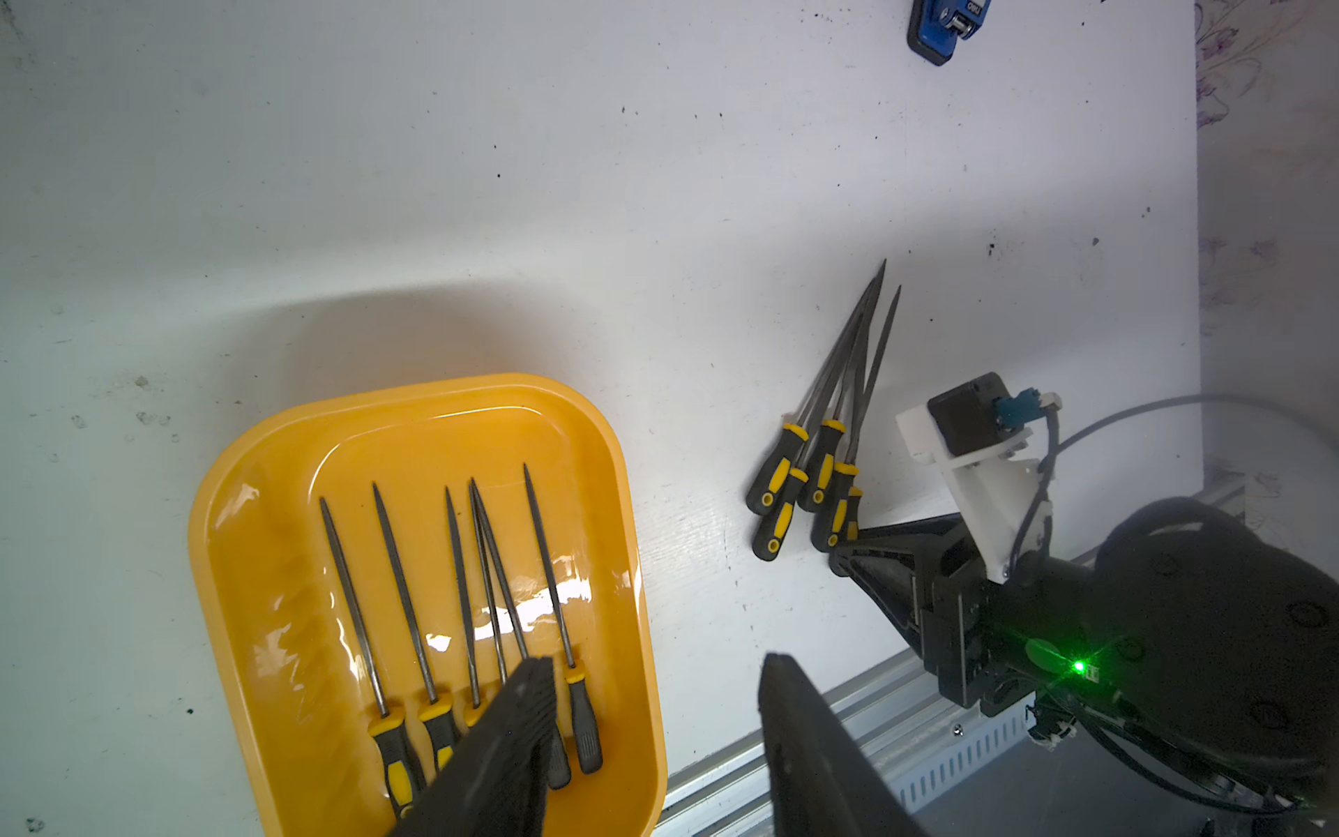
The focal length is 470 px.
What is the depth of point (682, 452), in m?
0.30
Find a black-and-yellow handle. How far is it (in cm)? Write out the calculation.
Pixel: (783, 457)
Edges: (754, 513), (799, 426)
Apparent size = sqrt((799 - 754)**2 + (513 - 426)**2) = 98 px
True size ~ 6.3 cm
Depth = focal length * true size / apparent size = 470 * 6.3 / 98 = 30.2 cm
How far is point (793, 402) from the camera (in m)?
0.33
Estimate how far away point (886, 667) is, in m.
0.38
